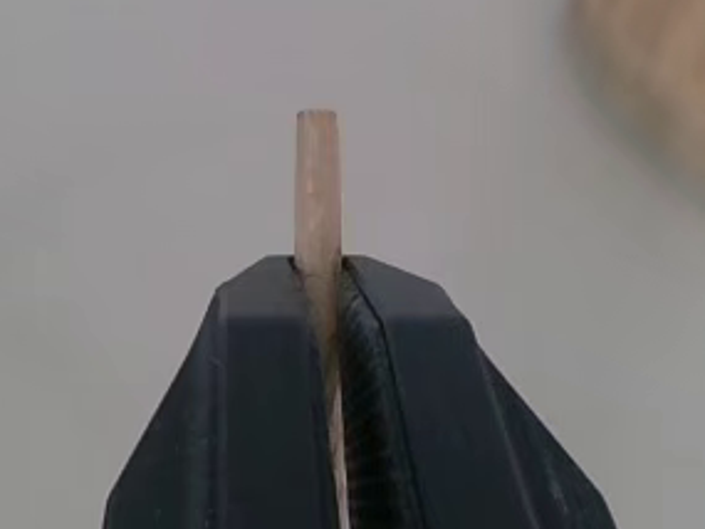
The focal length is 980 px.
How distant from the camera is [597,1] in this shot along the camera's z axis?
378 millimetres

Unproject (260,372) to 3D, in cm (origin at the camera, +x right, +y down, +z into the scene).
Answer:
(-0.7, 0.8, 7.2)

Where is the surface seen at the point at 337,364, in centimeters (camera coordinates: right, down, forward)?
(-0.2, 0.9, 8.8)

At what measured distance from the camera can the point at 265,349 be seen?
7.4 cm

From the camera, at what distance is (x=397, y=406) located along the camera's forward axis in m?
0.072

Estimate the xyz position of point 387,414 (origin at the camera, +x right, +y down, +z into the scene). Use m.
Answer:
(0.002, 0.011, 0.071)

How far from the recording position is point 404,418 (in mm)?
70

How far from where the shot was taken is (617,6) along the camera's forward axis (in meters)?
0.370

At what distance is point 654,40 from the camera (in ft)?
1.180

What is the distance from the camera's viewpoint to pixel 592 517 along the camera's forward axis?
0.225 feet

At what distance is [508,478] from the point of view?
6.7cm

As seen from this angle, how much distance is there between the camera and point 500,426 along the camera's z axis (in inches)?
2.78
